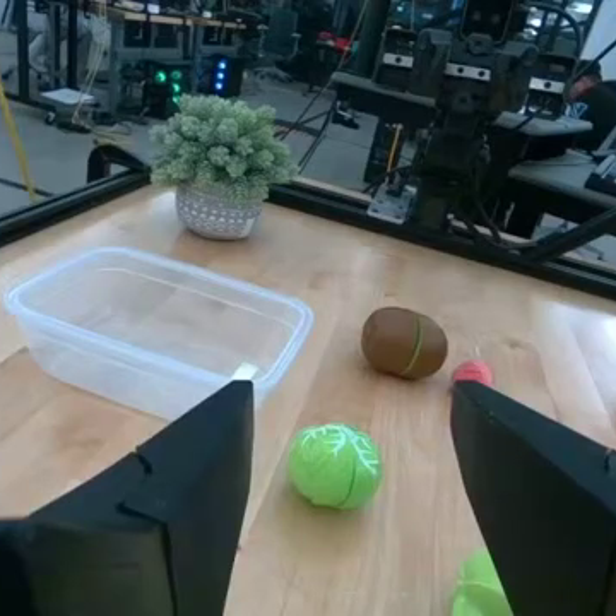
sensor-to-tupperware distance	16.5 inches
the tupperware measured length	6.6 inches
sensor-to-kiwi distance	16.3 inches
